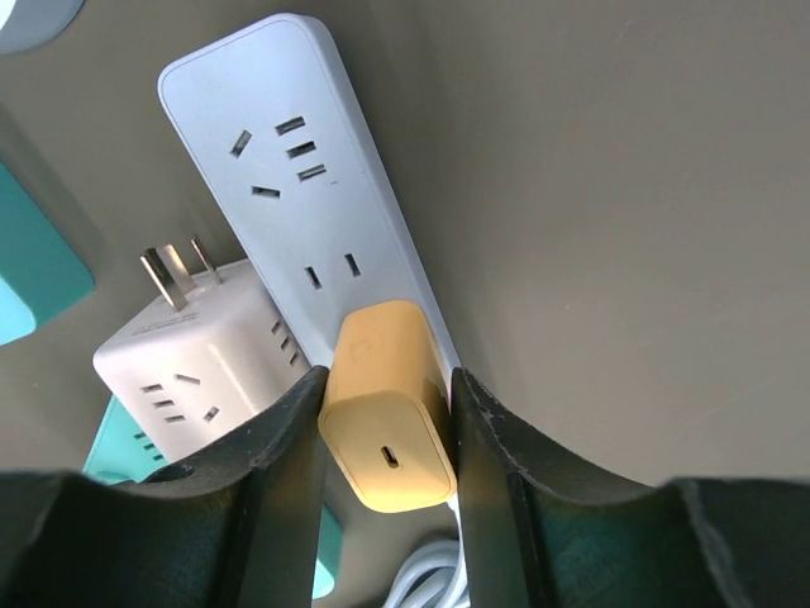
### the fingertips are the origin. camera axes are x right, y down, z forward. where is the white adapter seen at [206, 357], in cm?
(-5.4, -0.6, -0.5)

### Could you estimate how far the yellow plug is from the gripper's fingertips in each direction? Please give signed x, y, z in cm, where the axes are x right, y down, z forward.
(-0.1, 0.7, -2.8)

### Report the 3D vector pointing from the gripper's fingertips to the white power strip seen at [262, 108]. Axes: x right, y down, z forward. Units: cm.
(-3.4, -7.3, -1.9)

